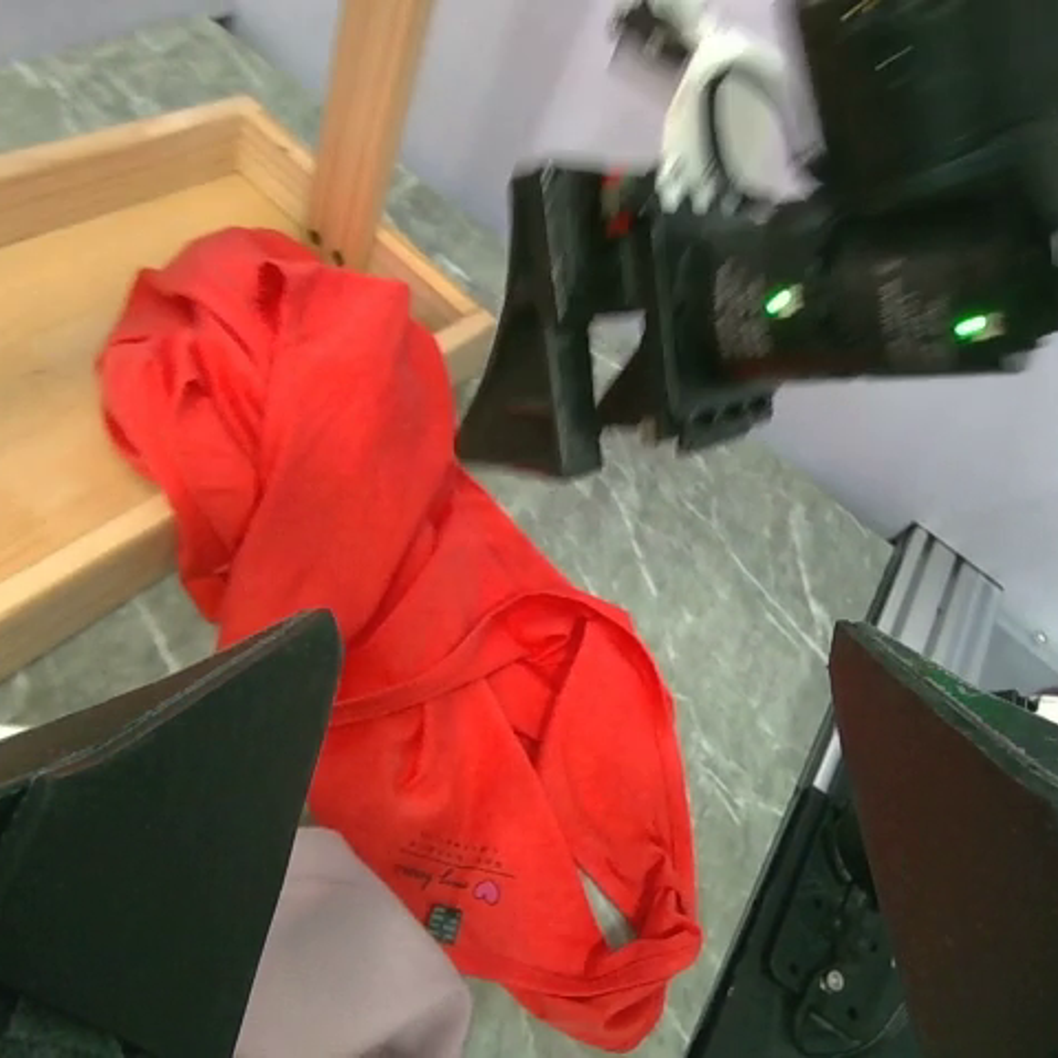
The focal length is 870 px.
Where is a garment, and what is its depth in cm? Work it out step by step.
Pixel: (499, 759)
Opposite edges: (167, 265), (662, 1002)
Apparent size = √((662 − 167)² + (1002 − 265)²) = 888 px
True size ≈ 45.5 cm
Depth = focal length × true size ÷ apparent size = 870 × 45.5 ÷ 888 = 44.6 cm
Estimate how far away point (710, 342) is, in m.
0.292
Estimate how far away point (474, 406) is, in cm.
33.0
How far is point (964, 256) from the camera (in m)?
0.233
